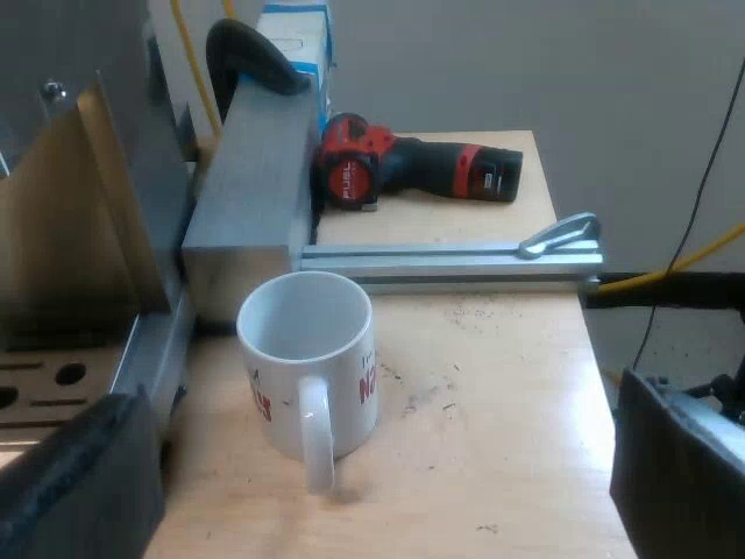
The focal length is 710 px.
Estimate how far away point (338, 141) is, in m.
0.672
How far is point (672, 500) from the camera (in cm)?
9.1
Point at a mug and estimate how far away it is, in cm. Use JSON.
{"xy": [309, 374], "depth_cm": 40.7}
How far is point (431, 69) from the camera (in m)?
1.306
